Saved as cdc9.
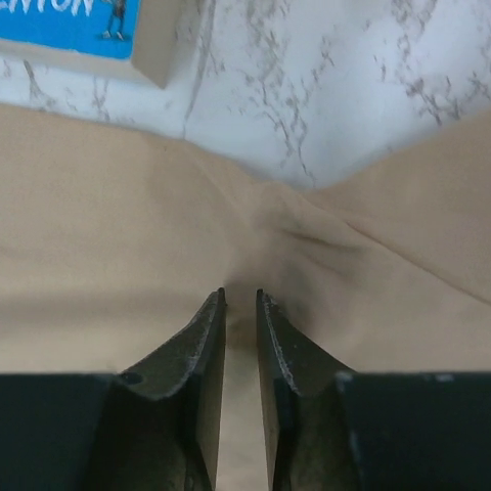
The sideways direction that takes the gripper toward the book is left.
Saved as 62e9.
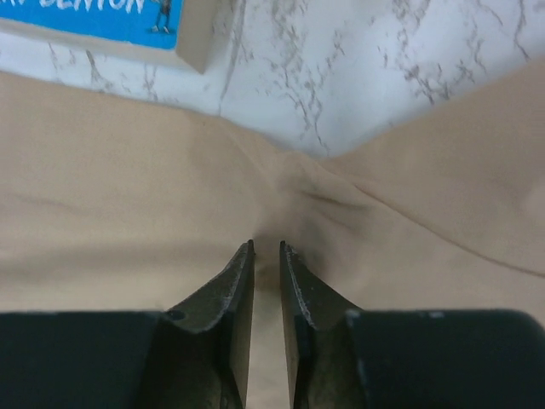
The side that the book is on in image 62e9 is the left.
